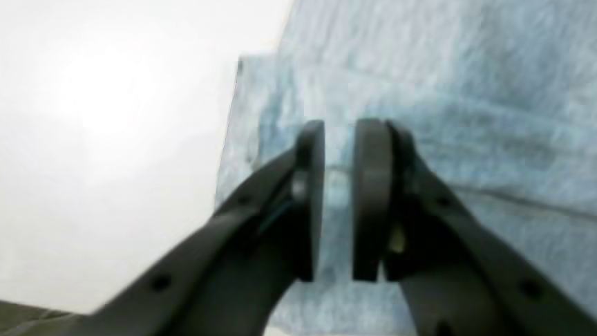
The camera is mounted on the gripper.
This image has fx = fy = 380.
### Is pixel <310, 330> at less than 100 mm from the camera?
no

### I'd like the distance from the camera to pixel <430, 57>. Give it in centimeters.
16.6 cm

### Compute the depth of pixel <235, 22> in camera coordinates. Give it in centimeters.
15.8 cm

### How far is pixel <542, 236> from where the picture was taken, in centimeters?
18.4 cm

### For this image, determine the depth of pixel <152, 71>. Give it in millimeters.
162 mm

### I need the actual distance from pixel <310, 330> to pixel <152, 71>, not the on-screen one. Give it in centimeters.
14.0 cm

